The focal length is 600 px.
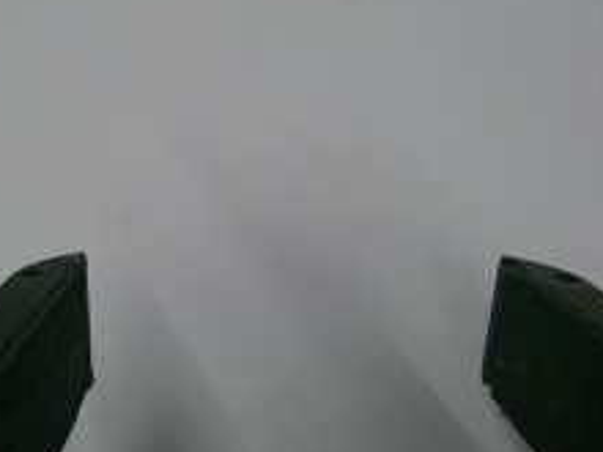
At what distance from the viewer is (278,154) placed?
0.15 m

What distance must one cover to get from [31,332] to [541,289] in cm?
6.8

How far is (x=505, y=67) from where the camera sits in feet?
0.55

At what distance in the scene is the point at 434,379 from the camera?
11.9cm

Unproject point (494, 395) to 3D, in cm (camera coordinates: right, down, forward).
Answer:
(3.6, 3.2, 11.7)

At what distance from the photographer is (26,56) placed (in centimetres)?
17.2

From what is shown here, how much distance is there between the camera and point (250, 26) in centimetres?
17.7

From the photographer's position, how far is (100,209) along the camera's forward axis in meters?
0.14

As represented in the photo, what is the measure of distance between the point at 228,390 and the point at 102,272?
0.134 feet

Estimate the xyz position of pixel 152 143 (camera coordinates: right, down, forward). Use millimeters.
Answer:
(-39, -21, 152)

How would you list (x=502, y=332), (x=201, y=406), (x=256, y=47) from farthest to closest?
(x=256, y=47) > (x=201, y=406) > (x=502, y=332)

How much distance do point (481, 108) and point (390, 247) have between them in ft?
0.16

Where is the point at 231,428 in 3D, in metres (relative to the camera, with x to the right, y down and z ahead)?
(-0.014, 0.039, 0.113)

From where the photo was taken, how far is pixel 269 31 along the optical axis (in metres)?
0.18

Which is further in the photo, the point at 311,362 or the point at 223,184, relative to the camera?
the point at 223,184

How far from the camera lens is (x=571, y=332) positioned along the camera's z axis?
3.17 inches

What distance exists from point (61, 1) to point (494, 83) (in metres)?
0.13

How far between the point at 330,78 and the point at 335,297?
6.6cm

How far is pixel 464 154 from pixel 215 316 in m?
0.07

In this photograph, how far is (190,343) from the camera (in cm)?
12.3

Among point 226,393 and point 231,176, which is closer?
point 226,393

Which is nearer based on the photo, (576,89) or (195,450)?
(195,450)

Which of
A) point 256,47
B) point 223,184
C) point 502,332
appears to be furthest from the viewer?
point 256,47
